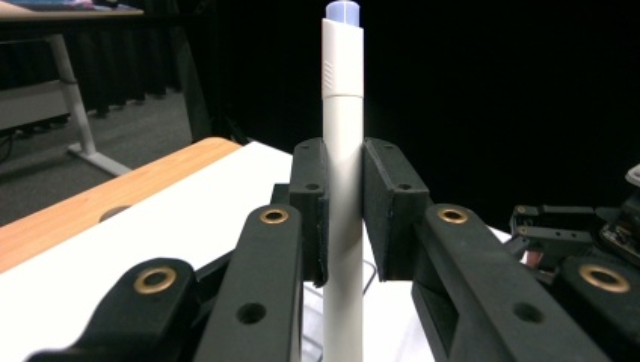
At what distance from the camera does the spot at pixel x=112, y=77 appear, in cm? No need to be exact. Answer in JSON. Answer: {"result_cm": 210}
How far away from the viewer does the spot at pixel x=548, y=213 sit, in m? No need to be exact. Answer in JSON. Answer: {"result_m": 0.26}
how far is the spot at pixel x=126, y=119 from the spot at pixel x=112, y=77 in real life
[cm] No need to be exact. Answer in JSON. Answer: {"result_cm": 29}
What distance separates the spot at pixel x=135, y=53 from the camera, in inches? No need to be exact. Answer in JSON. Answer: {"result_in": 86}
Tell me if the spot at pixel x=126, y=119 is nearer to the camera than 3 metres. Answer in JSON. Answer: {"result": true}
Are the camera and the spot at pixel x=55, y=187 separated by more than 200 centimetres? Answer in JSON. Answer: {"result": false}
